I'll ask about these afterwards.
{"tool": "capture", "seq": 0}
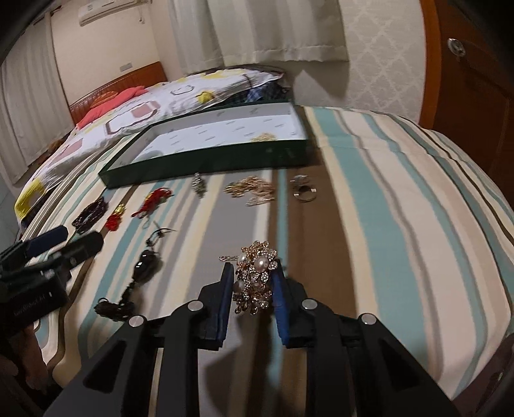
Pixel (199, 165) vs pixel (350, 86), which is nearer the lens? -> Pixel (199, 165)
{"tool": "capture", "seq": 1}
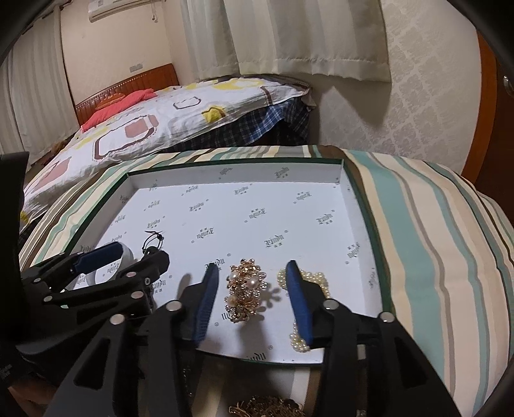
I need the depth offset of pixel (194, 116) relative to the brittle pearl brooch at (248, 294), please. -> 467 millimeters
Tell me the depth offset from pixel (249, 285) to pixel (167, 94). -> 1189 millimeters
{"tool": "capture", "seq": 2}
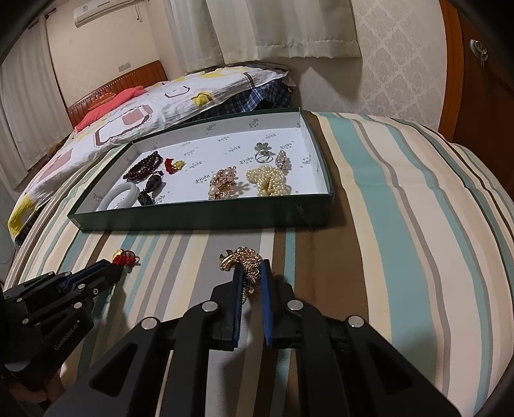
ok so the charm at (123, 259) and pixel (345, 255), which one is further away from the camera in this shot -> The charm at (123, 259)
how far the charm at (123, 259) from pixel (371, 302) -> 206 millimeters
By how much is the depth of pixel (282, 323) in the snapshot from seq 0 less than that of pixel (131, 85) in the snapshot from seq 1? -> 1607 millimeters
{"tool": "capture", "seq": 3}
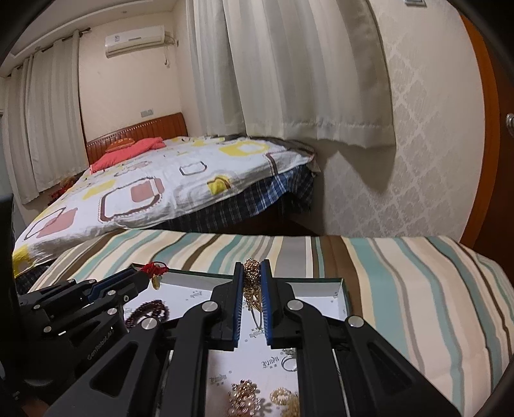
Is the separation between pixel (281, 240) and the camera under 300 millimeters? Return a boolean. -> False
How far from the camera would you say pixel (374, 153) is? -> 592 millimeters
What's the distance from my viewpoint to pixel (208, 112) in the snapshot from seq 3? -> 1312 millimeters
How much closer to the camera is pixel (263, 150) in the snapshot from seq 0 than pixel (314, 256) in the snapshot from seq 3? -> 93 millimeters
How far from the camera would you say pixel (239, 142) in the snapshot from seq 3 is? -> 1058 millimeters
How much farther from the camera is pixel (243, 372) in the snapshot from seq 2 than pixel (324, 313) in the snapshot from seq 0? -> 22 millimeters
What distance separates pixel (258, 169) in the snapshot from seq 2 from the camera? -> 203 millimeters
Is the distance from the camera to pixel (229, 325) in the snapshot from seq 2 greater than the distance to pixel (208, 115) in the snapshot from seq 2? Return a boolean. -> False
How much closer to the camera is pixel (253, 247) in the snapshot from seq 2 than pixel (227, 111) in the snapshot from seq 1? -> 475 millimeters
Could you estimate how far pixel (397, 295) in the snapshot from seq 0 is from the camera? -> 106 millimeters
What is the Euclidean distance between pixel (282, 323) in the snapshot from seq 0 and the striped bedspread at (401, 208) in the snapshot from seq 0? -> 175 millimeters
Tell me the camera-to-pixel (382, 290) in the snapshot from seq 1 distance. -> 106 millimeters
